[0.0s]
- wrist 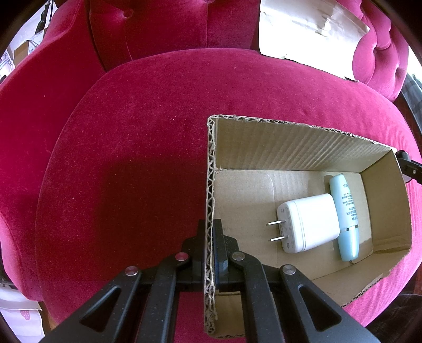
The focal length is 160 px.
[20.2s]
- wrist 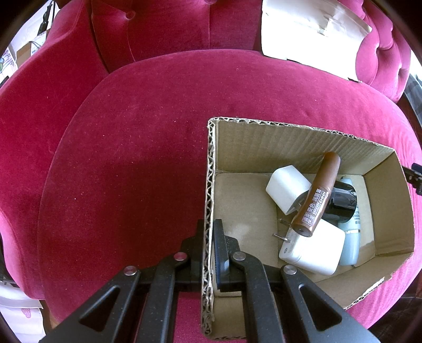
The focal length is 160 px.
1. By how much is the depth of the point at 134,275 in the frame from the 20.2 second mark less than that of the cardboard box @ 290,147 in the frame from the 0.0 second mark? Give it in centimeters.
7.0 centimeters
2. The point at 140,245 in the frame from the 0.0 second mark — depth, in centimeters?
15.5 centimeters
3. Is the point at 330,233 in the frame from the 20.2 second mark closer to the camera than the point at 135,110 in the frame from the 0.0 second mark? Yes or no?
yes
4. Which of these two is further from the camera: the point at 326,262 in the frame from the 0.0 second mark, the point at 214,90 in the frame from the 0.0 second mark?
the point at 214,90 in the frame from the 0.0 second mark
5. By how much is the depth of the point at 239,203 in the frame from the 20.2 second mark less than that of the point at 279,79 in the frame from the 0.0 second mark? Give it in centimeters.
7.4 centimeters
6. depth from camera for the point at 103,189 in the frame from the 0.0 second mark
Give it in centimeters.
18.3 centimeters
